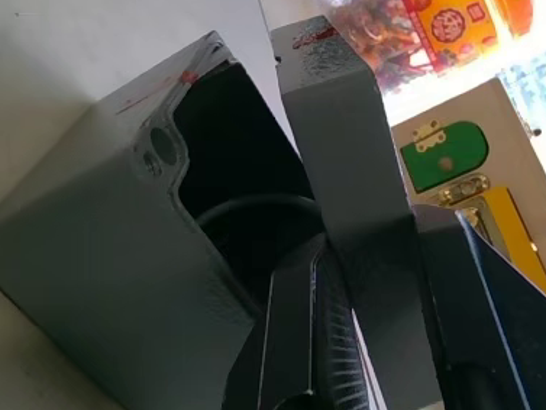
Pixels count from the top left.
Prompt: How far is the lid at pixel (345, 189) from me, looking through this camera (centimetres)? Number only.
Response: 8.9

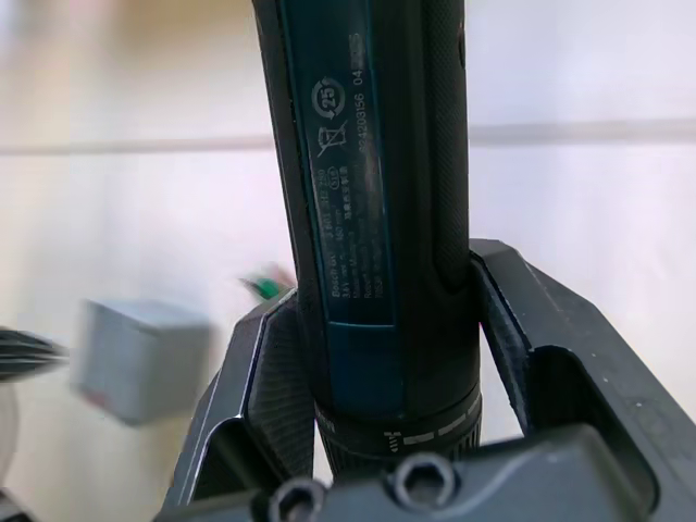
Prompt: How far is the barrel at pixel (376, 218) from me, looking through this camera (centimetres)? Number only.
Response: 6.6

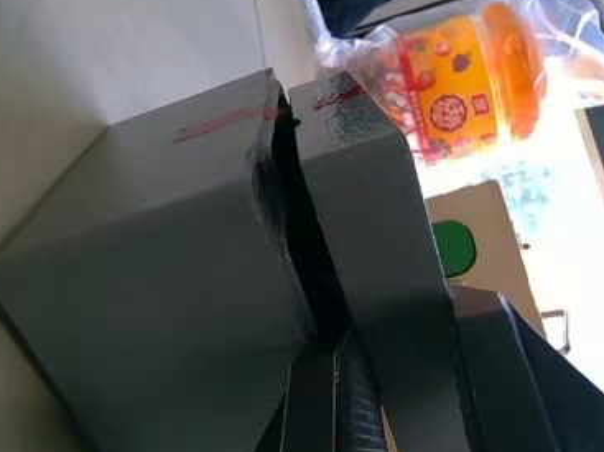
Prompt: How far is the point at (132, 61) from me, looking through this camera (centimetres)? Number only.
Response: 17.7

